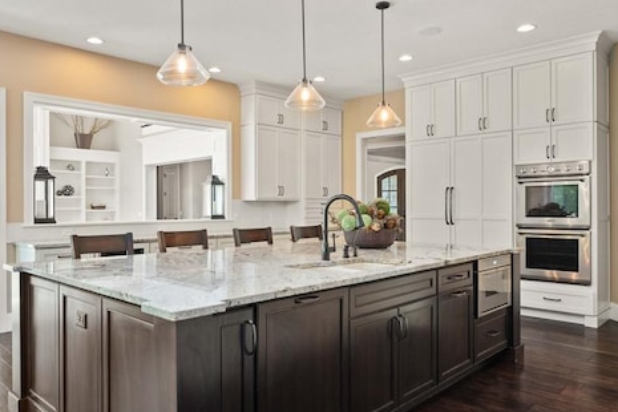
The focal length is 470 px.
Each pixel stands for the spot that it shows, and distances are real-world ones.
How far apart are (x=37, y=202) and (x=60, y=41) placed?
1581 millimetres

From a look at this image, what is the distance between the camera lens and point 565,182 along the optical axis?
4722 millimetres

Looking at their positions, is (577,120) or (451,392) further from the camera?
(577,120)

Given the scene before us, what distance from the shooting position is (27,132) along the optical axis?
4.39m

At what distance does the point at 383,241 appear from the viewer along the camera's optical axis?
10.5 feet

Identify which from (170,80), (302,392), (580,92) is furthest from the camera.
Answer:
(580,92)

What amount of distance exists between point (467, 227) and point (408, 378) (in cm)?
328

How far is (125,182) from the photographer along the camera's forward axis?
10.7 m

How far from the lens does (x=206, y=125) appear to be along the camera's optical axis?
19.3 feet

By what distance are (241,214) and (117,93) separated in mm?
2174

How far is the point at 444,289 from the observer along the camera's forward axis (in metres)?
2.78

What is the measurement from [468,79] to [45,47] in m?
4.46

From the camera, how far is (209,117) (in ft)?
19.4

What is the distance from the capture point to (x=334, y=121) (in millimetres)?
7171

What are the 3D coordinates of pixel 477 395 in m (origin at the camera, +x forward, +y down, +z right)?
(2.86, 1.15, 1.02)

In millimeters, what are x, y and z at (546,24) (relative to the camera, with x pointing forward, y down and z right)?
(4307, -1614, 2115)

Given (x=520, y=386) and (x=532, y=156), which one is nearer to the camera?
(x=520, y=386)

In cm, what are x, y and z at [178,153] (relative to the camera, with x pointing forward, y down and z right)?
(926, -104, -260)

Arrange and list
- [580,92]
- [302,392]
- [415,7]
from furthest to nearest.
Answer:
[580,92] → [415,7] → [302,392]

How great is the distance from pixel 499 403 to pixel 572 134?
3.04m

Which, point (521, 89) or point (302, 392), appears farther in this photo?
point (521, 89)

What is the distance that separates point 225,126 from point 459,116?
2.87 metres

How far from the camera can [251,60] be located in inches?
205
